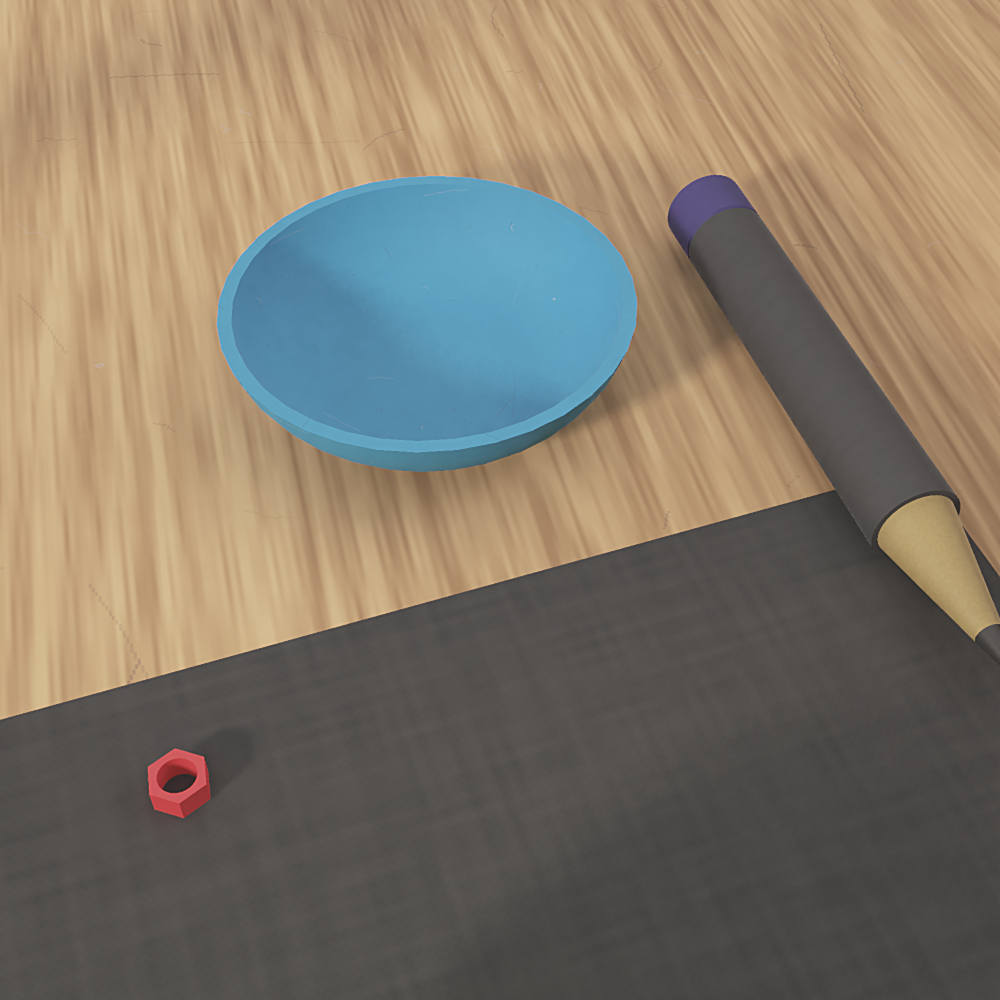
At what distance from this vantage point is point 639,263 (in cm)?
35.5

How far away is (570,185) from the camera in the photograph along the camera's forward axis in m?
0.376

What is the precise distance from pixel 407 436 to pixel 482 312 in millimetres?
42

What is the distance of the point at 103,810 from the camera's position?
0.845ft

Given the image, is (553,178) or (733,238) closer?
(733,238)

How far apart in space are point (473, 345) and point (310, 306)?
3.7 cm

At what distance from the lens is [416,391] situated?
32.1 centimetres

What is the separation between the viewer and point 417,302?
340 mm

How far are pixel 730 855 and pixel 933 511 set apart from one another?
0.252 feet

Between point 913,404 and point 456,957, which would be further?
point 913,404

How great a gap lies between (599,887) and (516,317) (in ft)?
0.453

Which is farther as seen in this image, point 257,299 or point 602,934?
point 257,299

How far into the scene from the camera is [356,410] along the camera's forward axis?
317 millimetres

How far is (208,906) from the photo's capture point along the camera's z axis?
0.805 feet

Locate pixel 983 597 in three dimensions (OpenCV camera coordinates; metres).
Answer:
(0.087, 0.018, 0.270)

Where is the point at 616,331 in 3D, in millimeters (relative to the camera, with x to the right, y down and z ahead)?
(24, -35, 308)

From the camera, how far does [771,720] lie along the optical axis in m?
0.268
